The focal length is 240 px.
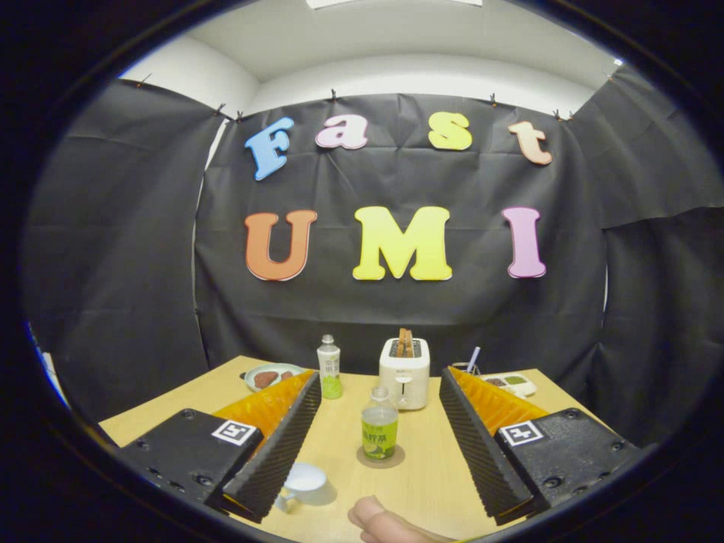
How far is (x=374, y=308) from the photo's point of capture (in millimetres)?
840

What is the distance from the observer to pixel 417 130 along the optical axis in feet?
2.83

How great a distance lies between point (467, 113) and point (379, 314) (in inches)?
43.83

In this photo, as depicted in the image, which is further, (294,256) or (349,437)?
(294,256)

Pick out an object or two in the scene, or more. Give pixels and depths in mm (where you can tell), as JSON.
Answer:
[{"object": "clear bottle", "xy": [379, 424]}, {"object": "white cup", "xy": [305, 485]}, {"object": "round brown coaster", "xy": [391, 462]}, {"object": "small tray", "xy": [512, 383], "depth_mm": 560}, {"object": "white toaster", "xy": [404, 372], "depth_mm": 528}, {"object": "wooden table", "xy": [423, 483]}]

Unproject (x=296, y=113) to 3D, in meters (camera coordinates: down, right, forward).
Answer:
(-0.936, -0.368, 0.961)

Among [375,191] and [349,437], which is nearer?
[349,437]

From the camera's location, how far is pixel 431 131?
0.86 meters

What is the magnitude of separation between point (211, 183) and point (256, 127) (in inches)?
16.59

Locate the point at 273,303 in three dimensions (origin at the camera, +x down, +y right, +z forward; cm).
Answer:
(14.0, -34.6, 89.4)

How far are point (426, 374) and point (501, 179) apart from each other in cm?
86.1

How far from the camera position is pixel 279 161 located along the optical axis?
3.102 feet

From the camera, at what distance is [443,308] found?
0.80m

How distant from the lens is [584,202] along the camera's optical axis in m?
0.65

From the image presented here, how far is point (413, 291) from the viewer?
0.83 m

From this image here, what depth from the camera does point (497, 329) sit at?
2.490 feet

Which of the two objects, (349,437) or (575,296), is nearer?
(349,437)

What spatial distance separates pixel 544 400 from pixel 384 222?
869mm
